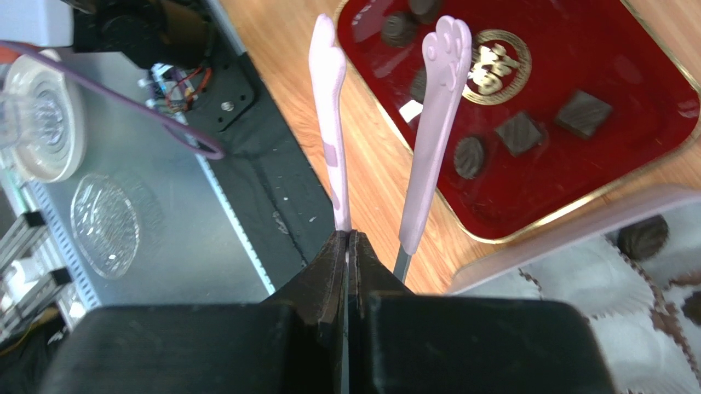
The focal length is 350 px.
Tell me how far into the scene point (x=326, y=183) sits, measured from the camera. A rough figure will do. Approximately 355 millimeters.
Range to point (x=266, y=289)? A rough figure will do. Approximately 405 millimeters.
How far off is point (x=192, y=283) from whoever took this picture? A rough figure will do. Approximately 459 millimeters.
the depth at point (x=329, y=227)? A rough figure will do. Approximately 359 millimeters.
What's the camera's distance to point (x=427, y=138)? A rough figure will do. Approximately 133 millimeters.
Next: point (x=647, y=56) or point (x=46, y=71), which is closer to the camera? Point (x=647, y=56).
